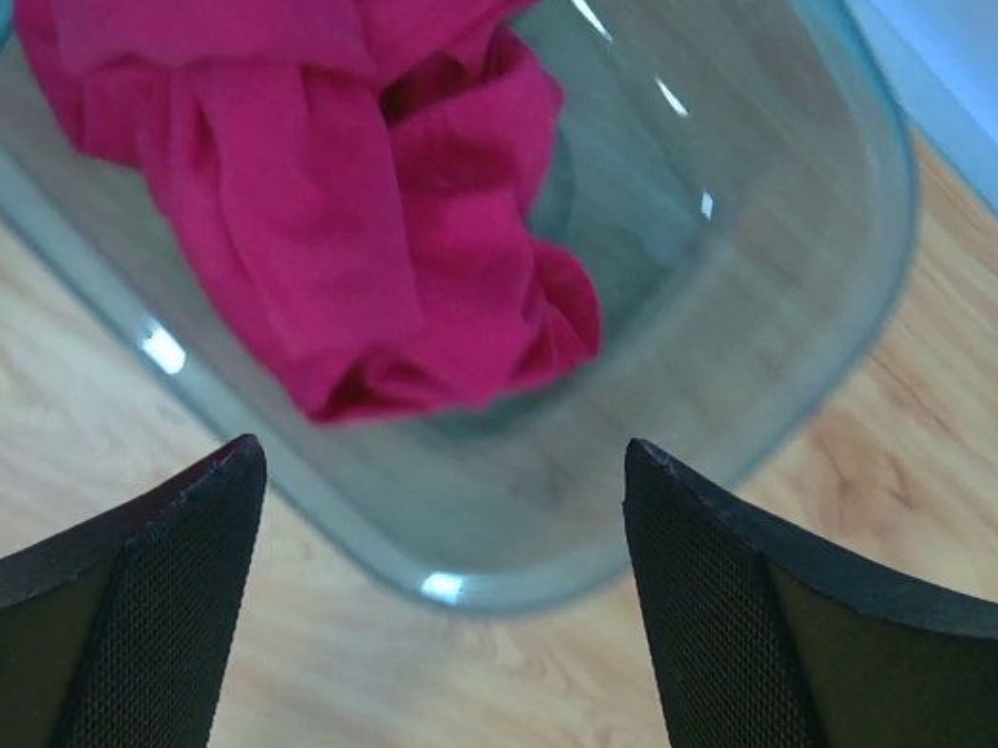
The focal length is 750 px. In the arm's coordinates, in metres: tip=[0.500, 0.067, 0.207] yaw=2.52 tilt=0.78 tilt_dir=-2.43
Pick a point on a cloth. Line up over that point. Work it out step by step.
Cloth: at (309, 73)
Where the gripper would land: (367, 385)
Offset right in the picture: about -0.021 m
Offset up in the picture: about 0.099 m
Picture right, in the arm's axes = (cos(yaw), sin(yaw)) = (cos(2.52), sin(2.52)) = (-0.813, 0.582)
Picture up, in the arm's axes = (-sin(yaw), cos(yaw)) = (-0.582, -0.813)
Move = offset right * picture right + offset up * picture up = -0.021 * (-0.813, 0.582) + 0.099 * (-0.582, -0.813) = (-0.041, -0.093) m
Target = tip + move = (0.500, 0.067) + (-0.041, -0.093) = (0.459, -0.026) m
Distance to move = sqrt((-0.041)^2 + (-0.093)^2) = 0.102 m
Lined up before moving (within 0.02 m)? 0.102 >= 0.02, so no
